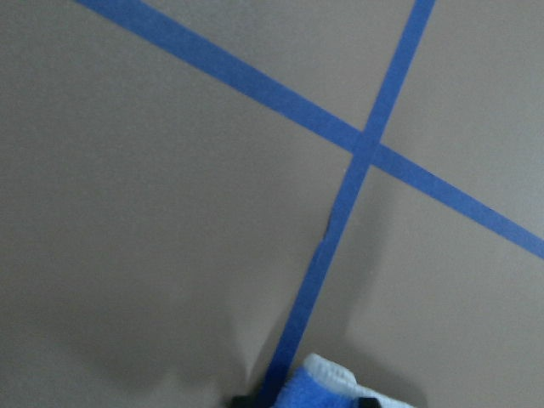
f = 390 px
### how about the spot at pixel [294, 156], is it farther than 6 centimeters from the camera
yes

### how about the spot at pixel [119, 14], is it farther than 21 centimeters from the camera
no

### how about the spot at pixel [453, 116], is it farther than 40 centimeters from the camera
no

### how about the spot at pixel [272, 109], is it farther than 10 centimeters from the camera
yes

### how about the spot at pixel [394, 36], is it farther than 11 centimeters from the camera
yes

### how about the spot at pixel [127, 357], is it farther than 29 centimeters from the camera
no

